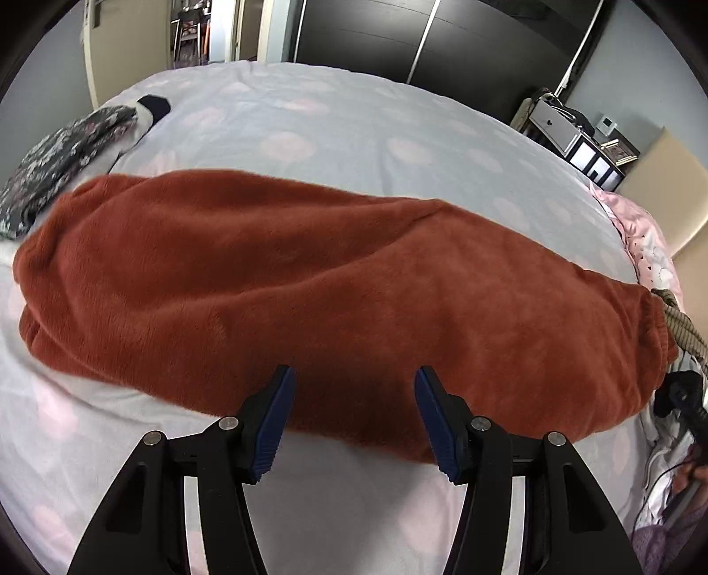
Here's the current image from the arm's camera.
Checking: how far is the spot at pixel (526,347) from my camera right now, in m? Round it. 0.18 m
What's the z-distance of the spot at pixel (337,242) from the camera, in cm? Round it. 19 cm
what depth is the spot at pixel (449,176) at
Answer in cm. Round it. 35 cm
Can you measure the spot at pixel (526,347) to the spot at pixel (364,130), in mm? 381 mm
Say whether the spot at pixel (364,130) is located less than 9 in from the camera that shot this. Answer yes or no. No
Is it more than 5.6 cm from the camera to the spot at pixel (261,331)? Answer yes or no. Yes
